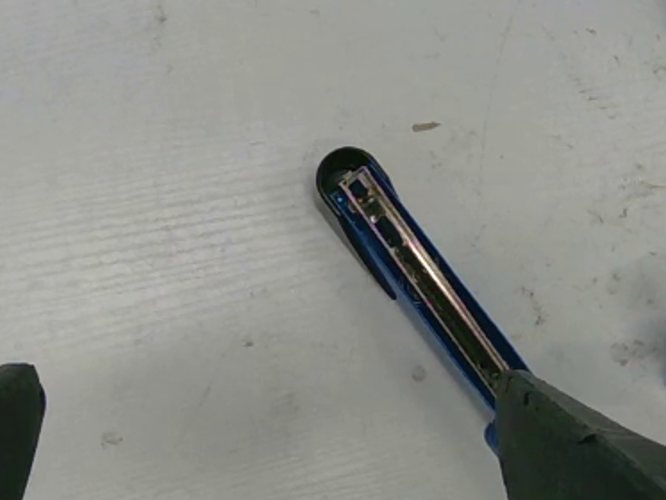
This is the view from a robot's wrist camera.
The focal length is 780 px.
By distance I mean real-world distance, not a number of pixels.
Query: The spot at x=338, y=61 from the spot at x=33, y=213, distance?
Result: Around 14.8cm.
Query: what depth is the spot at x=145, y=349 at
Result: Around 32.8cm.
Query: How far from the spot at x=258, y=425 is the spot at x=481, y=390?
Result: Around 9.7cm.
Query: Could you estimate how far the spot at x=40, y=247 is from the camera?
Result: Around 32.4cm.
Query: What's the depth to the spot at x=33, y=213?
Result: Around 32.4cm.
